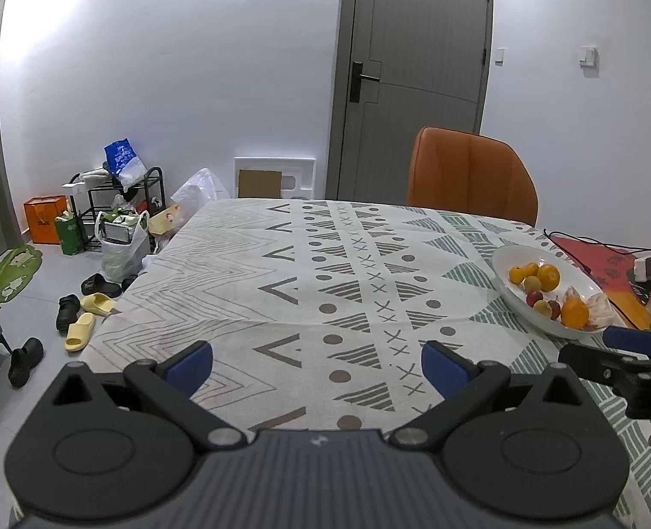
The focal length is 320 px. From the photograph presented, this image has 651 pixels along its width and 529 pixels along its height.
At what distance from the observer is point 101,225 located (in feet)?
4.745

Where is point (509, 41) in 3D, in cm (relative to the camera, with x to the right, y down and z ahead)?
(100.2, -120.5, 119.3)

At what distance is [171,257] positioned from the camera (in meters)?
0.394

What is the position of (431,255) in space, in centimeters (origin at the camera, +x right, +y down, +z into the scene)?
(15.3, -1.3, 44.4)

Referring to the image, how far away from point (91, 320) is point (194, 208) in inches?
31.52

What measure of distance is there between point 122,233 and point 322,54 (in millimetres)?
1428

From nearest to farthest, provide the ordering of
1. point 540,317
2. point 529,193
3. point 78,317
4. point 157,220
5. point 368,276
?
point 540,317 < point 368,276 < point 529,193 < point 78,317 < point 157,220

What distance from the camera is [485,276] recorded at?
412 millimetres

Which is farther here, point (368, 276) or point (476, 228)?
point (476, 228)

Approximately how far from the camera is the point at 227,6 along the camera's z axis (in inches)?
49.10

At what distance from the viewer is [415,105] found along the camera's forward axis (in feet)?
5.221

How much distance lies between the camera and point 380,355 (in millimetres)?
288

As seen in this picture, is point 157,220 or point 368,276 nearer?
point 368,276

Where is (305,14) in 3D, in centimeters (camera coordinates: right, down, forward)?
(-10.0, -133.1, 131.4)

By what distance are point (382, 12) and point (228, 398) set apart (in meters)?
1.871

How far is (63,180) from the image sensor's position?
1.623 metres

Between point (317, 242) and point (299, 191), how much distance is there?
1406 mm

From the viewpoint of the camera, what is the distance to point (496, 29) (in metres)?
1.269

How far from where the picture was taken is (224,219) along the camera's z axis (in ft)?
1.687

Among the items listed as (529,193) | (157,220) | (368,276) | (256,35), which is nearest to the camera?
(368,276)

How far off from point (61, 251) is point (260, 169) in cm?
155.1

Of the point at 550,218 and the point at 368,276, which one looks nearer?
the point at 368,276

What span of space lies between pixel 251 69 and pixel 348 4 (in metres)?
0.650
